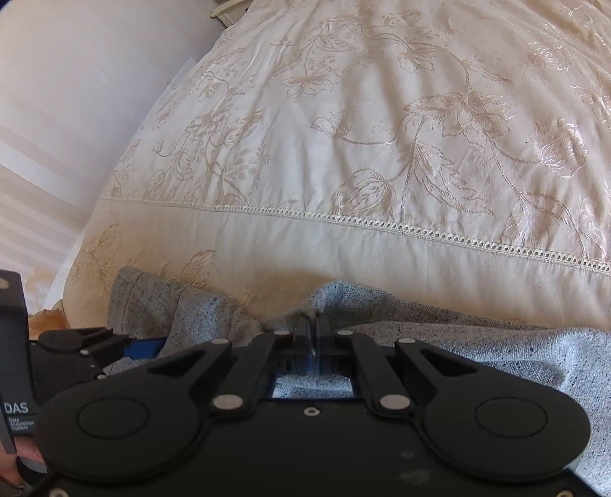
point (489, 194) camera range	17 cm
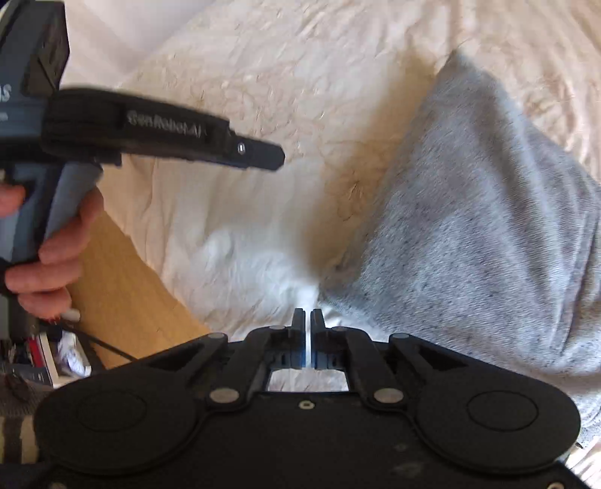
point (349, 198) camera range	26 cm
